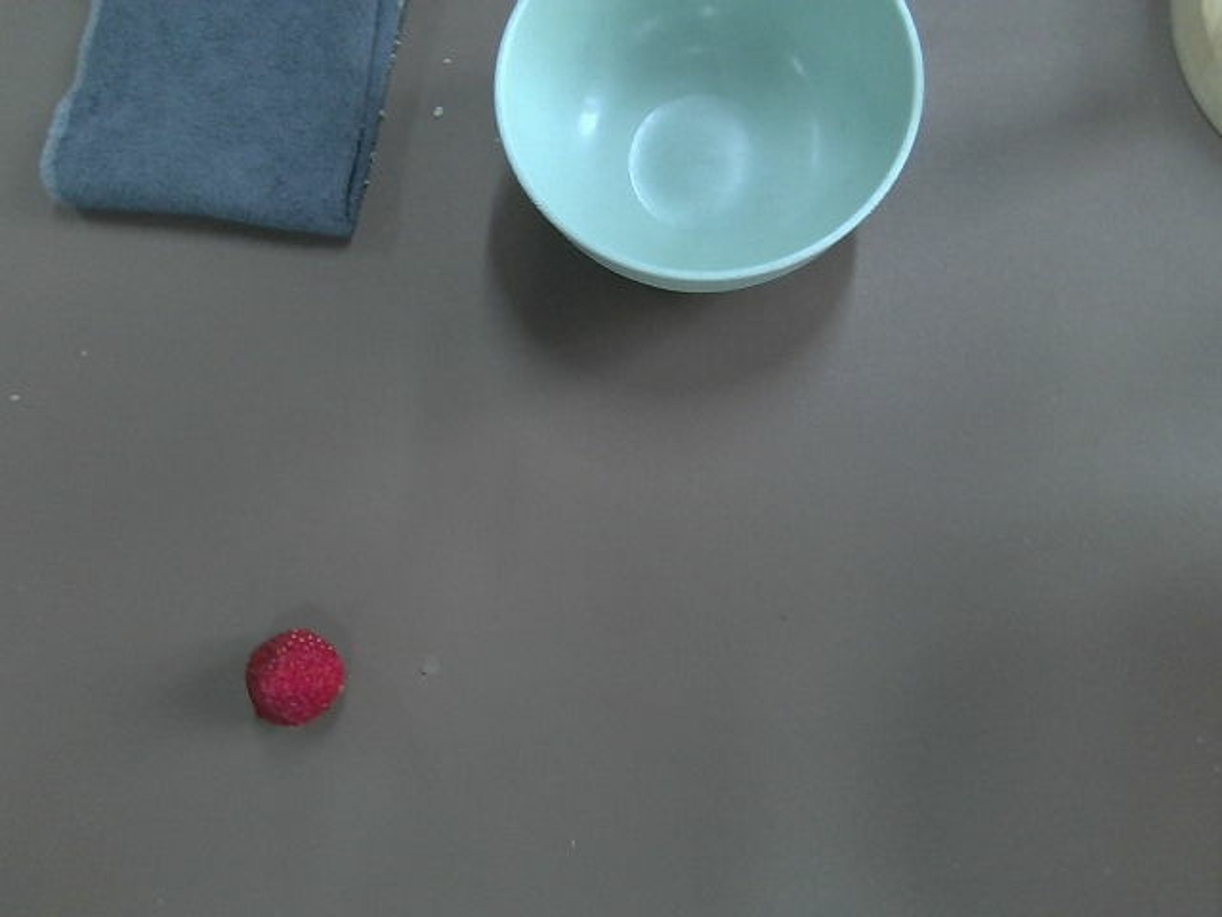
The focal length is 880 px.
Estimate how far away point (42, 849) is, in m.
0.309
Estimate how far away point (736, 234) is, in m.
0.315
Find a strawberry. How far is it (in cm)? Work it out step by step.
Location: (296, 677)
Endpoints: (279, 635), (313, 721)
Apparent span = sqrt((313 - 279)**2 + (721 - 635)**2) = 92 px
True span ~ 3.0 cm
Distance from the camera = focal length * true span / apparent span = 880 * 3.0 / 92 = 28.7 cm
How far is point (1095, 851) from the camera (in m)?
0.286
